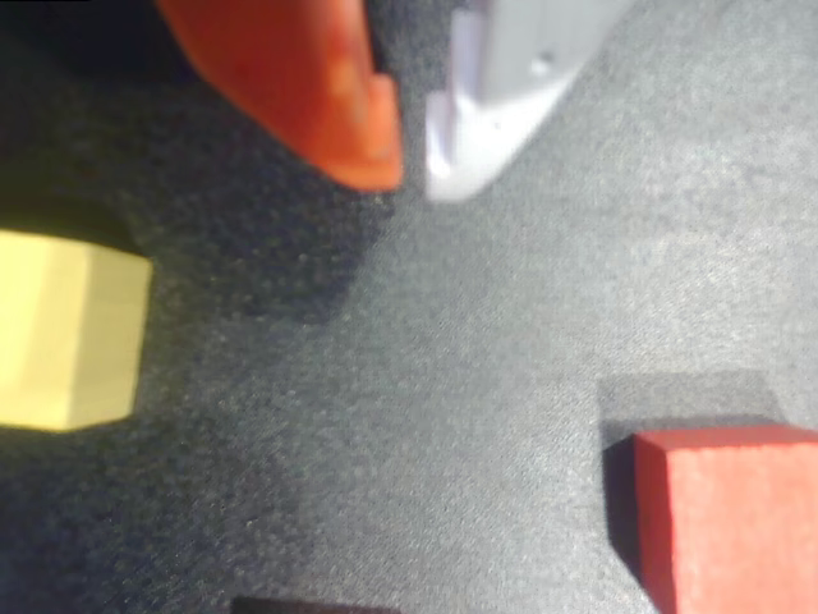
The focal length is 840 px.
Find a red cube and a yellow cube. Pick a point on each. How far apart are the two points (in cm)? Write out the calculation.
Red cube: pixel (725, 495), depth ≈ 12.8 cm
Yellow cube: pixel (72, 294), depth ≈ 13.3 cm
Offset in the image plane ≈ 10.9 cm
Depth offset = 13.3 - 12.8 = 0.5 cm
Straight-line distance = √(offset in the image plane² + depth offset²) = √(10.9² + 0.5²) = 10.9 cm
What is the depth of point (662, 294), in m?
0.162
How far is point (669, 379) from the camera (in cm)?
16.1
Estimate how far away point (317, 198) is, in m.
0.165
